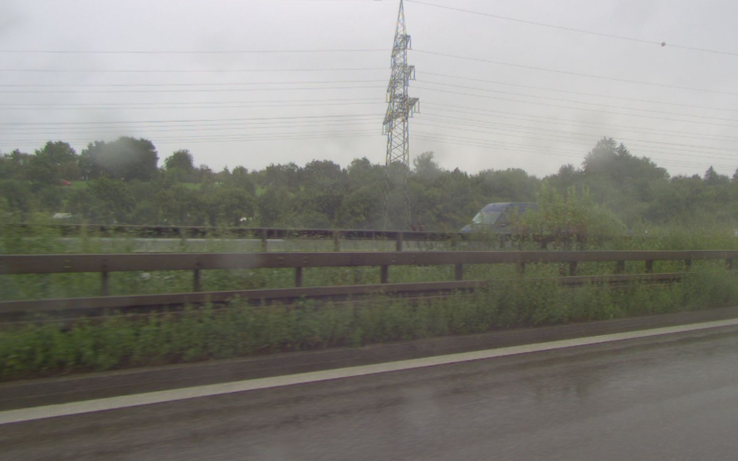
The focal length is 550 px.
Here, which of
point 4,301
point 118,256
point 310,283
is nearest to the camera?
point 4,301

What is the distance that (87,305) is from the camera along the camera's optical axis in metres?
5.56

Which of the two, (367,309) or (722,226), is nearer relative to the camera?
(367,309)

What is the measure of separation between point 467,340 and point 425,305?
747mm

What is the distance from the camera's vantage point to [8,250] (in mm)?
6540

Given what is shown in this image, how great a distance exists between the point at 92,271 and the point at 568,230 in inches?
380

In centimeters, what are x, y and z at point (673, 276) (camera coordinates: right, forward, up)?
(596, 1068, -86)

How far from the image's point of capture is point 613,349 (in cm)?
948

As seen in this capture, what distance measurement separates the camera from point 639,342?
9.81 meters

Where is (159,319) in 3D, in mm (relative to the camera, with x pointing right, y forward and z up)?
(-2228, 5854, -915)

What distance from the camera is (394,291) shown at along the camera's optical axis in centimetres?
724

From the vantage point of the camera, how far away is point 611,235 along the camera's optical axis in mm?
12214

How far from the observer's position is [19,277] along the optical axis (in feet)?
19.9

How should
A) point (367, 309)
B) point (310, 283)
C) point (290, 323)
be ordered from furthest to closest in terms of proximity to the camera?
point (310, 283) → point (367, 309) → point (290, 323)

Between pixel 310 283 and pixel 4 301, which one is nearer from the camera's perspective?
pixel 4 301

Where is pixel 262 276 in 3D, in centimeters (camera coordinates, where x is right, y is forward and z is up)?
(-152, 783, -64)

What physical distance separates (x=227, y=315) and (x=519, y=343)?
371 cm

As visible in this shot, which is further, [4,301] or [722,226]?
[722,226]

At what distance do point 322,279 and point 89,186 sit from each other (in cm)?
8111

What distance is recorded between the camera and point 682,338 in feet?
34.8

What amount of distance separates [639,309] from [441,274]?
381cm

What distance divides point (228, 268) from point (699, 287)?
8.92 metres

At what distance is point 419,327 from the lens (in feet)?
24.2
